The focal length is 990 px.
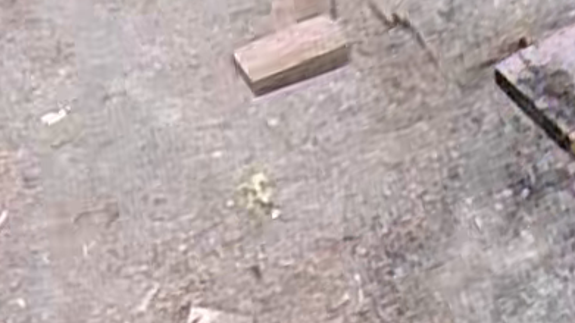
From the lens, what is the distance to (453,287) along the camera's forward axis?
57.3 cm

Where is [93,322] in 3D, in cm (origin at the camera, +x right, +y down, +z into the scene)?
(-11.1, 9.2, 57.1)

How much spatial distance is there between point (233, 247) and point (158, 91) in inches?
6.39

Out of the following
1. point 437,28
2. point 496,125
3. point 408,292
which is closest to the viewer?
point 408,292

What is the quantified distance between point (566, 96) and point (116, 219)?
0.302 m

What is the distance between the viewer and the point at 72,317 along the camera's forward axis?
0.576 m

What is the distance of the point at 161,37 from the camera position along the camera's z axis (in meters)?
0.751

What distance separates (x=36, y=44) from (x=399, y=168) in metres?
0.295

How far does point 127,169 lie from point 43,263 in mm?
84

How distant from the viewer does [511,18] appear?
2.368ft

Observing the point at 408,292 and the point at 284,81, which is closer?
the point at 408,292

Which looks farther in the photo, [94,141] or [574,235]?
[94,141]

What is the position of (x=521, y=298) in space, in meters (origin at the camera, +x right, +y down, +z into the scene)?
(0.135, 0.079, 0.567)

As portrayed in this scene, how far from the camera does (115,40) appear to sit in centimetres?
76.1

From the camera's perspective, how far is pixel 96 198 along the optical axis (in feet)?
2.098

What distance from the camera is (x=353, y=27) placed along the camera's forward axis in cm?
72.1

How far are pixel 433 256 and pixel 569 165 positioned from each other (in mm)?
114

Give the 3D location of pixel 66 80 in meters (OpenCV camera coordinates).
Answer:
(-0.160, -0.059, 0.726)

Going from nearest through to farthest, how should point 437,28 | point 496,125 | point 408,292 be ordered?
1. point 408,292
2. point 496,125
3. point 437,28

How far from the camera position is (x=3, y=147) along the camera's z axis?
0.680 metres

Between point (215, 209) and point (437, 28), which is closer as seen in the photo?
point (215, 209)

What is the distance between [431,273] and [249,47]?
0.748ft

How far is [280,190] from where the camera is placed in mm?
633
